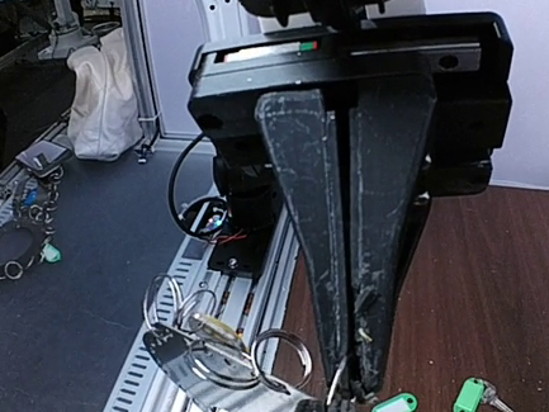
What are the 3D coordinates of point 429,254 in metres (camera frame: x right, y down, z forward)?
(0.201, 0.064, 0.537)

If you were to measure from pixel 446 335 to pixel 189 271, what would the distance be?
1.046 feet

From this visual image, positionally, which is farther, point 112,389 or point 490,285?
point 490,285

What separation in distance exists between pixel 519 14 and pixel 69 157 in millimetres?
818

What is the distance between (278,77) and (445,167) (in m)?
0.067

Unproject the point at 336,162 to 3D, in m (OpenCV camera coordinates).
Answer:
(0.015, -0.010, 0.103)

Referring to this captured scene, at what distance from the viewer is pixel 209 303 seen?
0.497 metres

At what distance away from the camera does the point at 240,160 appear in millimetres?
157

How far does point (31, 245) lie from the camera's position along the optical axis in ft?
1.911

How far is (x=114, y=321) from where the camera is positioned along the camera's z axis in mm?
479

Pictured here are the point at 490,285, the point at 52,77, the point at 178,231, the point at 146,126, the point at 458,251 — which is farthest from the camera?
the point at 52,77

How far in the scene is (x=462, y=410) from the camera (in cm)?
36.6

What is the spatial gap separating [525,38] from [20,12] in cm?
429.6

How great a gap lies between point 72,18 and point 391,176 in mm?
1372

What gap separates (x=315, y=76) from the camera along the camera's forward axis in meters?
0.111

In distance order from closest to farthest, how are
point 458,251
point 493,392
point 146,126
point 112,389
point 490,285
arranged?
point 493,392 < point 112,389 < point 490,285 < point 458,251 < point 146,126

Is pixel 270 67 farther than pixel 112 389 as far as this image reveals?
No

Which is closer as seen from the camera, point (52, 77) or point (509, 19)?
point (509, 19)

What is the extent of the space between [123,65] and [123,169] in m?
0.189

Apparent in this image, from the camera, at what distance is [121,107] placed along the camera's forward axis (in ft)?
2.333

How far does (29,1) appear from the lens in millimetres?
3426

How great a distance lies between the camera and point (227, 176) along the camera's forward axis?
52.3 centimetres

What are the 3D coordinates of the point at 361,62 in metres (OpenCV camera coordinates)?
(0.023, -0.039, 0.110)
